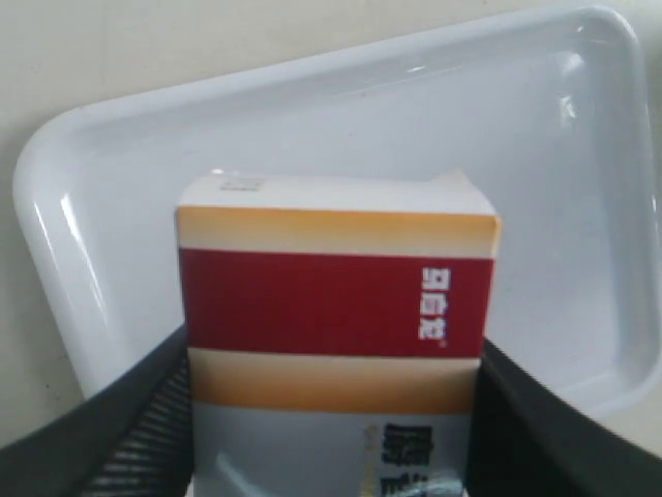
closest to cam between the point at 571,289 and the point at 265,463? Reply in plain English. The point at 265,463 sits closer.
Tell me which of the point at 336,79 and the point at 540,314 sits nearer to the lens. Reply in plain English. It's the point at 336,79.
The point at 460,27 — depth? Reply in plain English. Maybe 8.3 in.
Which is more close to camera, the point at 428,332 or the point at 283,112? Reply in plain English. That would be the point at 428,332.
how far away is the point at 428,332 from the point at 460,27
Reply in plain English. Best guess: 6.2 in.
